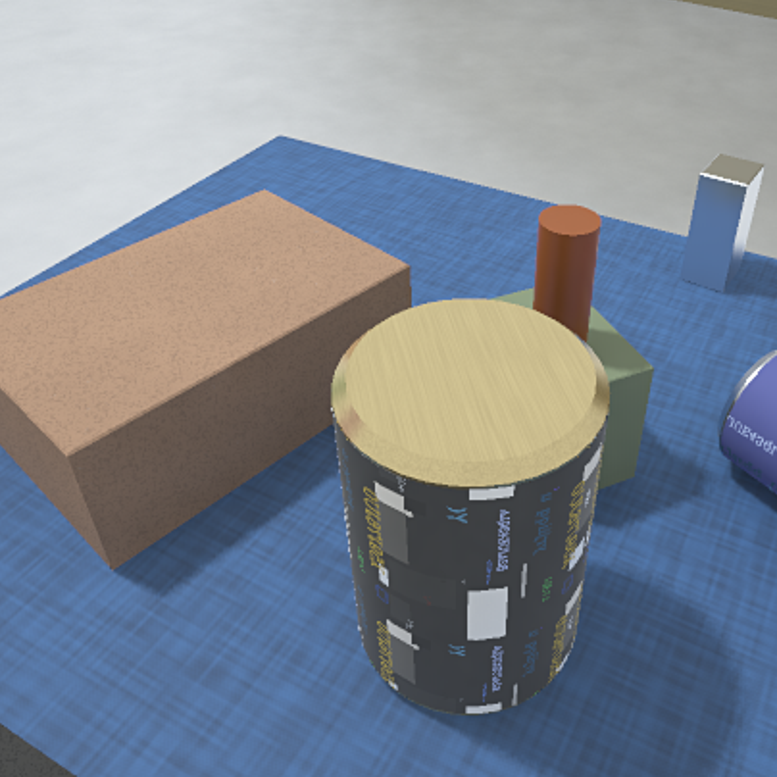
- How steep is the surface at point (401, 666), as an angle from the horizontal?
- 90°
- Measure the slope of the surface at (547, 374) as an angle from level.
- 0°
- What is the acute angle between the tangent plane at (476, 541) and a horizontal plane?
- 90°
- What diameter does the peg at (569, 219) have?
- 2 cm
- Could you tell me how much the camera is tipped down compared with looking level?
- 41°
